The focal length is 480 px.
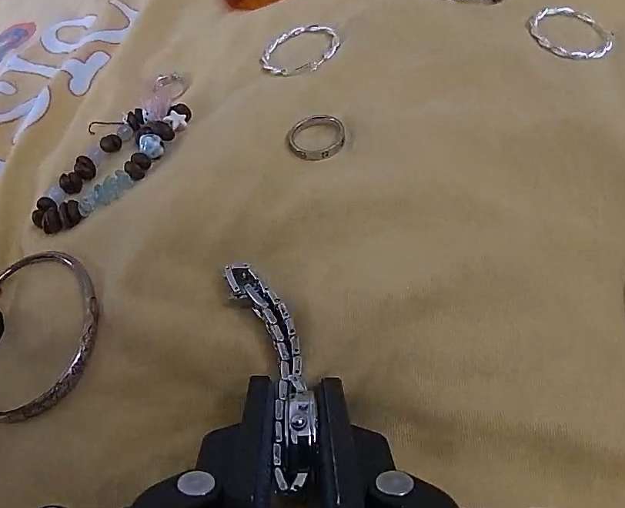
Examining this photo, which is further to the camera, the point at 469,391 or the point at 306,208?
the point at 306,208

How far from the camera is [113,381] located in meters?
0.135

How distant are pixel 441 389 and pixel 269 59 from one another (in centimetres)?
16.8

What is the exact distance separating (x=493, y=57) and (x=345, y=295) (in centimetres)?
12.1

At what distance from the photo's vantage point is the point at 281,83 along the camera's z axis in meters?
0.198

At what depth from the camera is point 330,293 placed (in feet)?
0.444

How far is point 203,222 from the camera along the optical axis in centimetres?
16.2

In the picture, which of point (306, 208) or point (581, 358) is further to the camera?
point (306, 208)

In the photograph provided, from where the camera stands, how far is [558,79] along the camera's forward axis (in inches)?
6.31

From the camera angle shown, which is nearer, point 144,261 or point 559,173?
point 559,173

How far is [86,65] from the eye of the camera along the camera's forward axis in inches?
9.98

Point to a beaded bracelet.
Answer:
(98, 196)

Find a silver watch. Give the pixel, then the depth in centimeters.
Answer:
[274, 319], 13.3 centimeters

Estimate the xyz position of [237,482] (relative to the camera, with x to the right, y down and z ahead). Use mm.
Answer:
(-13, 42, 79)

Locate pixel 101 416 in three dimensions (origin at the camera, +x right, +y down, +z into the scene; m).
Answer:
(-0.064, 0.050, 0.129)

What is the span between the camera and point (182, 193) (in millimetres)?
173

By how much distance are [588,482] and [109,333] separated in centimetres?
14.7

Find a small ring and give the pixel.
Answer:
(313, 156)

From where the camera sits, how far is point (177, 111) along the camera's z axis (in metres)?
0.203

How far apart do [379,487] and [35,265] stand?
0.161 meters
